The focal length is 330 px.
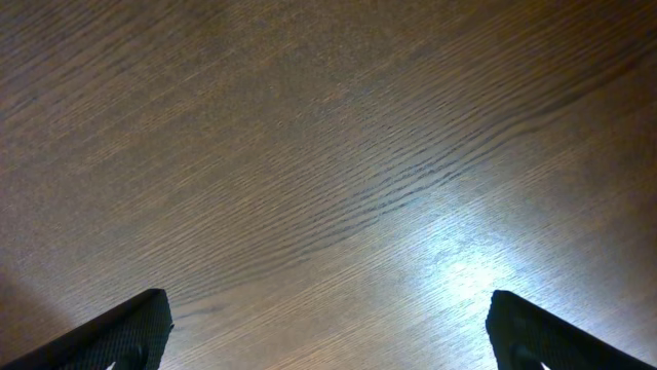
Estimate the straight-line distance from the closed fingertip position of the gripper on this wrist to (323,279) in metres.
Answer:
0.165

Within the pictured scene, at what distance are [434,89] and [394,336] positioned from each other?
0.199m

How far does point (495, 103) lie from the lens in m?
0.227

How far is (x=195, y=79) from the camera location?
20.5 centimetres

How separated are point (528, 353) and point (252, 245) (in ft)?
0.633

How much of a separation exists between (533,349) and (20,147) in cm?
28.0

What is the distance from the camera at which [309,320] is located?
10.44 inches

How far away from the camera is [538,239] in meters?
0.263

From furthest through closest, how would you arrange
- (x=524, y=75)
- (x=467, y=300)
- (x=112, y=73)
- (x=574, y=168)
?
(x=467, y=300) → (x=574, y=168) → (x=524, y=75) → (x=112, y=73)

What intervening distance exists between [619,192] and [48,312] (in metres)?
0.442

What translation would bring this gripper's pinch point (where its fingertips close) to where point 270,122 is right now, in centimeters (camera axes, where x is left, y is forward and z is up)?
(3.6, 12.2, 7.4)

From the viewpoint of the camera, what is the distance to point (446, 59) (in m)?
0.215

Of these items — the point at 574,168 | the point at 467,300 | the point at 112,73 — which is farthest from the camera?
the point at 467,300

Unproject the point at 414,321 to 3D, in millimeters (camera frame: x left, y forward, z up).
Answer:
(-73, 275, -114)

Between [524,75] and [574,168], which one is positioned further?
[574,168]

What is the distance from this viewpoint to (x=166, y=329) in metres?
0.094

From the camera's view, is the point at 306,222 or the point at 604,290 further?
the point at 604,290

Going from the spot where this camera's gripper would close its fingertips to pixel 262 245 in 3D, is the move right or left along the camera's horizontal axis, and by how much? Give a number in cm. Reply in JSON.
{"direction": "left", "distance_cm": 4.6}

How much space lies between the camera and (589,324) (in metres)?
0.294

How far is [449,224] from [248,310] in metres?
0.167

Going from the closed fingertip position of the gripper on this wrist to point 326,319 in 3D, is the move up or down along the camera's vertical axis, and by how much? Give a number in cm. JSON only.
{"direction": "down", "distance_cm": 7.3}

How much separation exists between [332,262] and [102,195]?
0.166 m

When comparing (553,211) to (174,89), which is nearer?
(174,89)

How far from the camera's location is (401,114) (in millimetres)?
223

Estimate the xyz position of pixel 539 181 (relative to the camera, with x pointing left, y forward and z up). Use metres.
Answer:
(-0.160, 0.247, 0.002)

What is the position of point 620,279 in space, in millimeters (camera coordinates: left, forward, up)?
(-252, 282, -81)

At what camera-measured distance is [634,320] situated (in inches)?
11.70
